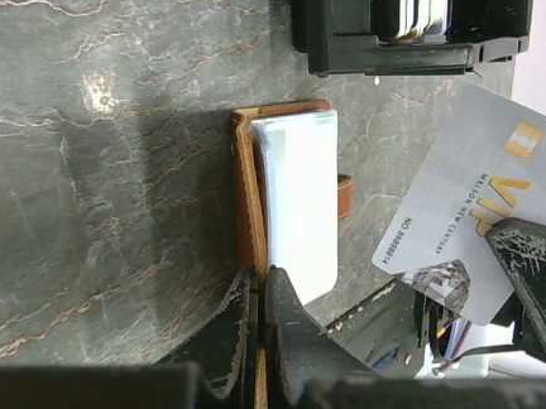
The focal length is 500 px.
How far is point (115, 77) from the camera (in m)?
0.16
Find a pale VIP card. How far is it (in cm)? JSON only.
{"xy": [502, 160], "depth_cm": 17.6}
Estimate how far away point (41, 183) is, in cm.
14.3
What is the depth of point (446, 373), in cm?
55.0
